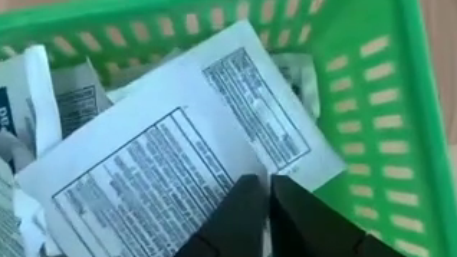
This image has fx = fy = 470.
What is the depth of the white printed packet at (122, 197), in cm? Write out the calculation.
Actual size ≈ 5.2 cm
Opposite edges: (59, 244), (233, 117)
Size in pixels = √((233 − 59)² + (244 − 117)²) = 215 px
Depth = focal length × actual size / size in pixels = 470 × 5.2 / 215 = 11.4 cm
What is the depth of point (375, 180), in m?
0.139
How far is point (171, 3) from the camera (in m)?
0.113
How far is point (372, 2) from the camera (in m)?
0.120
